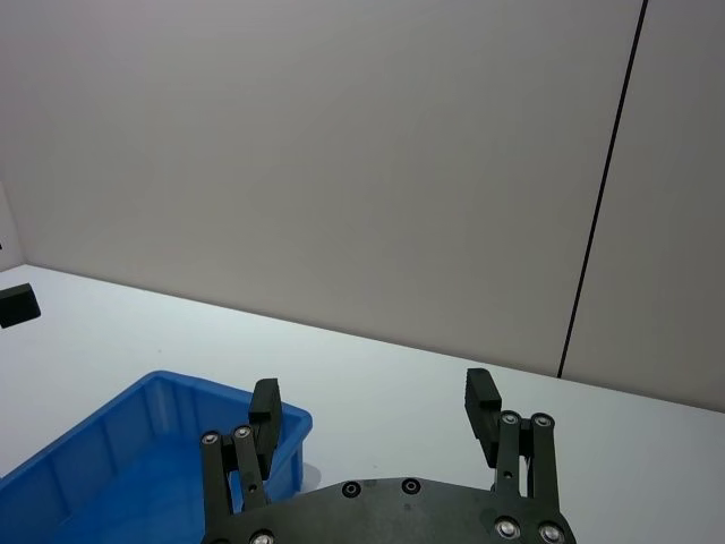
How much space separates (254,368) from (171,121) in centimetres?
37.2

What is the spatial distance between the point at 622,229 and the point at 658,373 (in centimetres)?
18.4

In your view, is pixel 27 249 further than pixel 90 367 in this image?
Yes

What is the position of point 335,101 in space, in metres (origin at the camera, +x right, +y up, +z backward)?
(-0.030, 0.208, -0.540)

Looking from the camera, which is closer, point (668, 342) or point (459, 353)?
point (668, 342)

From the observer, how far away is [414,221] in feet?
1.840

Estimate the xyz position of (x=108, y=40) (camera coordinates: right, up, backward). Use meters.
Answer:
(-0.356, 0.328, -0.624)

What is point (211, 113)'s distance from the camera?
610 mm

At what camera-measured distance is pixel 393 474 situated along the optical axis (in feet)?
1.385

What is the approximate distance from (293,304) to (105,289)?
34.9cm

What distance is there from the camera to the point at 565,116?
0.455 m

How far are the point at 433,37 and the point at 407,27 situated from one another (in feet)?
0.103

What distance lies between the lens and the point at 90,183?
2.432 ft

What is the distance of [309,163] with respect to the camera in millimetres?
584

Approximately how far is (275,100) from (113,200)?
0.360 meters

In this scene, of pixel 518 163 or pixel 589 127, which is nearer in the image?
pixel 589 127

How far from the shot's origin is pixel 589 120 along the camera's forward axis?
449 mm

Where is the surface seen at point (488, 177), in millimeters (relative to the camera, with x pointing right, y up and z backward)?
(146, 108, -507)

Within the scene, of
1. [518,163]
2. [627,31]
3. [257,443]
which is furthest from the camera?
[518,163]

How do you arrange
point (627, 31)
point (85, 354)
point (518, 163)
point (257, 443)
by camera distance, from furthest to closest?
point (85, 354) → point (518, 163) → point (627, 31) → point (257, 443)

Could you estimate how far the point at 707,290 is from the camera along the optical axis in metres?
0.466

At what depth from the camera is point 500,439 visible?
13.7 cm

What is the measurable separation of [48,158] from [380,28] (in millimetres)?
620
